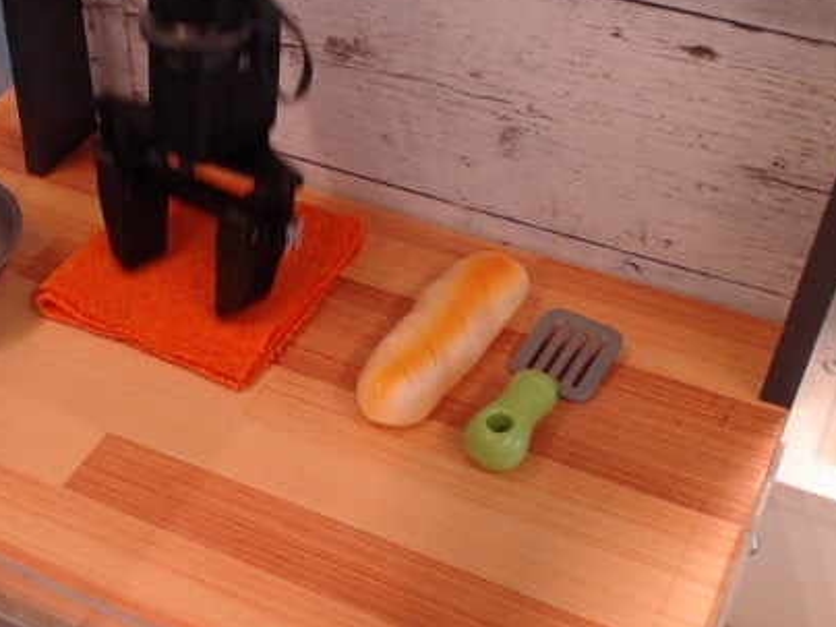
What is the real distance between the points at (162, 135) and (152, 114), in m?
0.009
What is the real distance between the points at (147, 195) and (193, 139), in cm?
5.9
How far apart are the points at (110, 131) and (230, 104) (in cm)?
6.1
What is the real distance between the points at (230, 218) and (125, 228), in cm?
6.6
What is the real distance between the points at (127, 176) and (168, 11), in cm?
8.0
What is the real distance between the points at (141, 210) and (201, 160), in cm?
5.9
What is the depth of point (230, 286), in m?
0.490
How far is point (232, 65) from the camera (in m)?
0.460
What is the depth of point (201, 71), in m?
0.450
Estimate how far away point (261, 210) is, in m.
0.468
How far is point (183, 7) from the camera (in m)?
0.441
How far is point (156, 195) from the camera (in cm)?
52.5
